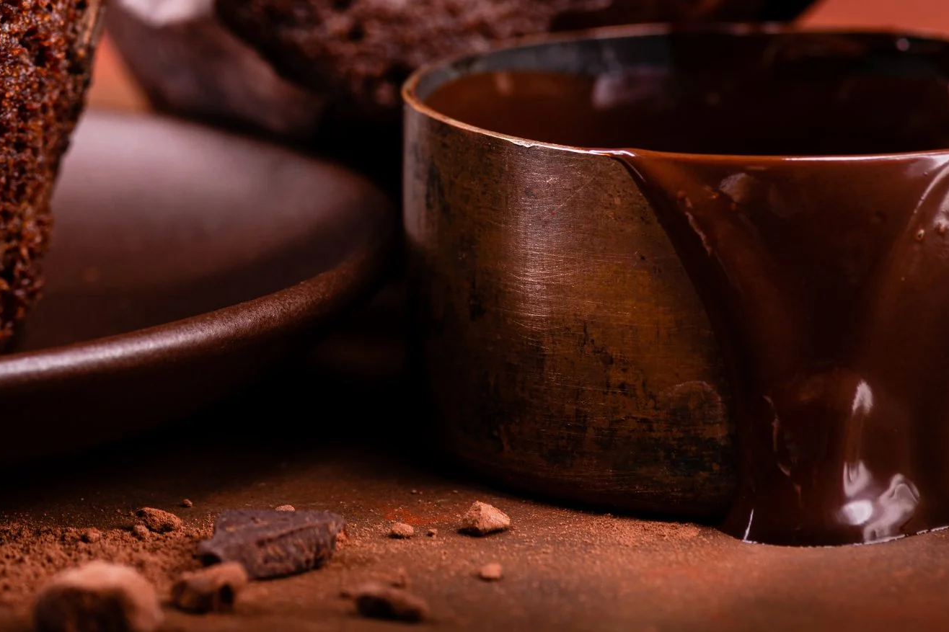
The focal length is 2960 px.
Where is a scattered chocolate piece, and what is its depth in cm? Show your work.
Pixel: (272, 540)
Endpoints: (196, 548), (340, 531)
Apparent size = sqrt((340 - 196)^2 + (548 - 531)^2) = 145 px
True size ≈ 1.1 cm
Depth = focal length * true size / apparent size = 2960 * 1.1 / 145 = 22.5 cm
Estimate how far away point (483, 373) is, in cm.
24.9
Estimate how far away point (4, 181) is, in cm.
26.8
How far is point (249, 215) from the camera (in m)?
0.298
